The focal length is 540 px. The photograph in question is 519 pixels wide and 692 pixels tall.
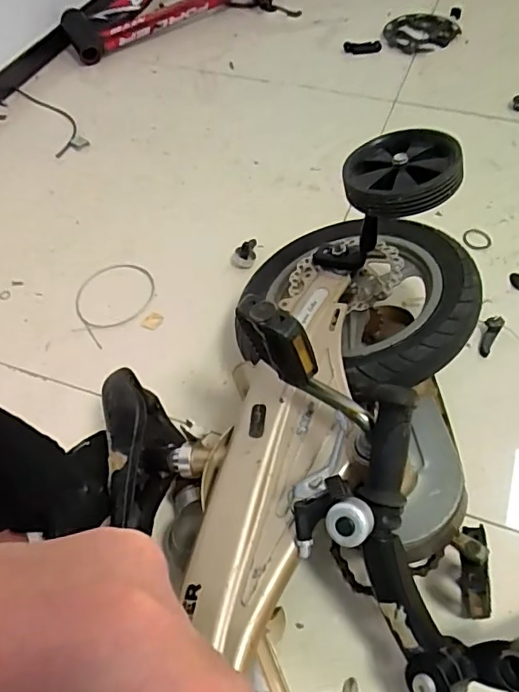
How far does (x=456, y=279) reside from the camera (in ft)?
1.984

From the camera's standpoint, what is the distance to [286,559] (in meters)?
0.458

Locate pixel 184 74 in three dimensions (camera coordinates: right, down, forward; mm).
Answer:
(-160, -578, 1154)

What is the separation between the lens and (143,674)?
0.112 meters

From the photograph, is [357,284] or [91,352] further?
[91,352]

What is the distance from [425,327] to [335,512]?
0.803 ft

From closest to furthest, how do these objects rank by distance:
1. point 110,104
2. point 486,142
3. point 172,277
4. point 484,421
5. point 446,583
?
point 446,583
point 484,421
point 172,277
point 486,142
point 110,104

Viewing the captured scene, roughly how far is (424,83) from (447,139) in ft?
2.408

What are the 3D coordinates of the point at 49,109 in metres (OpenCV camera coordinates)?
(-0.424, -0.477, 1.104)

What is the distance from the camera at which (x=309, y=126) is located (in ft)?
3.305

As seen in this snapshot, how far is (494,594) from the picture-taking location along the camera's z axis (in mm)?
547

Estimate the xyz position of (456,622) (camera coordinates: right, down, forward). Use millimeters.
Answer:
(198, 279, 540)

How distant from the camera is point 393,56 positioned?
1.176 meters

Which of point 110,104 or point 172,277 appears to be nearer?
point 172,277

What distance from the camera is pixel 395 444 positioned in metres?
0.432

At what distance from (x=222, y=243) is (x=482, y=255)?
15.88 inches

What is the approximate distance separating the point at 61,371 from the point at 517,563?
0.605 metres

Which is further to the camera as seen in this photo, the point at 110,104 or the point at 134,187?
the point at 110,104

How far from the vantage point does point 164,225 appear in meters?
0.904

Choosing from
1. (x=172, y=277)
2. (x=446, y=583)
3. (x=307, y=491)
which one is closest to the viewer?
(x=307, y=491)

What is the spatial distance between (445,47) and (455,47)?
0.076 ft

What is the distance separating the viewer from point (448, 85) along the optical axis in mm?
1108

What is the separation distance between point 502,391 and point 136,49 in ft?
3.551
